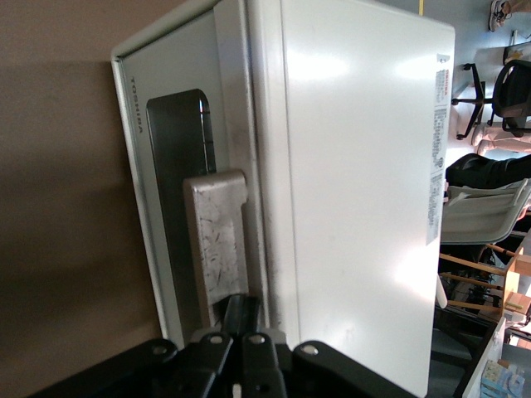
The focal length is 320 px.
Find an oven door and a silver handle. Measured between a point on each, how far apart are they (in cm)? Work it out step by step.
Oven door: at (170, 178), depth ≈ 22.7 cm
Silver handle: at (217, 240), depth ≈ 14.3 cm
Gap across the image ≈ 5.7 cm
Depth gap = 22.7 − 14.3 = 8.4 cm
Distance = √(gap across the image² + depth gap²) = √(5.7² + 8.4²) = 10.2 cm
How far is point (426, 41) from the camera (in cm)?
21.1
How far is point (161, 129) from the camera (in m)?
0.22
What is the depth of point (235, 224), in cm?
14.7
